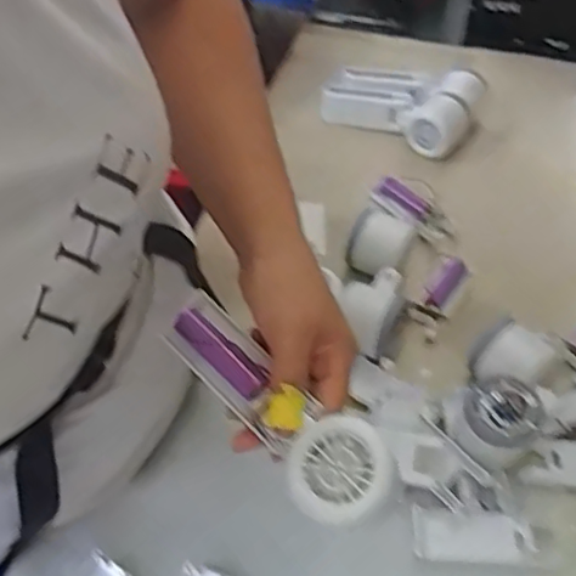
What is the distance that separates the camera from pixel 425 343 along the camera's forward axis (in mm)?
622

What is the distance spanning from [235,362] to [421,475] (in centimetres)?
19.3

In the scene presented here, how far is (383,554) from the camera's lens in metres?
0.481

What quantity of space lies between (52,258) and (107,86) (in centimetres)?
7.1

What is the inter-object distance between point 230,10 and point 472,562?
1.310 feet

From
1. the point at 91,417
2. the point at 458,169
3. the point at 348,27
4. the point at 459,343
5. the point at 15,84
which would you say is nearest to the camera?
the point at 15,84

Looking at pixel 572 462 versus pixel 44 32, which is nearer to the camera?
pixel 44 32

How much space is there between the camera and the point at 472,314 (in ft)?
2.166

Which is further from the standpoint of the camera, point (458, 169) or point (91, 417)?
point (458, 169)

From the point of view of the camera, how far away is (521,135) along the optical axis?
0.845 meters

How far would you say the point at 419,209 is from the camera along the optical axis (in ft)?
2.395

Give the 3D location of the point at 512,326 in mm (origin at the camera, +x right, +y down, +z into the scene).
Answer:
(188, 33, 576)

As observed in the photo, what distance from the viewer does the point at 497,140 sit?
840 millimetres

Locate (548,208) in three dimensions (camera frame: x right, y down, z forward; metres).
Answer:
(0.284, -0.085, 0.760)

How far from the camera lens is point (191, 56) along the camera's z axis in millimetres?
400

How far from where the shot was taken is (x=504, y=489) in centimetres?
51.2

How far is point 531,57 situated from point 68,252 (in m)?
0.843

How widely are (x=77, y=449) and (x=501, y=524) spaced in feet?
1.018

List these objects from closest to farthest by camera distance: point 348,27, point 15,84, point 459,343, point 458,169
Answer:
point 15,84
point 459,343
point 458,169
point 348,27

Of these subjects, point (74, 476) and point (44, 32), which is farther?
point (74, 476)

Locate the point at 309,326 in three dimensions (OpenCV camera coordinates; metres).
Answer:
(0.012, 0.022, 0.378)

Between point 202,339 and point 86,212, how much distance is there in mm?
150

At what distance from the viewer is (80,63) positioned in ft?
0.884
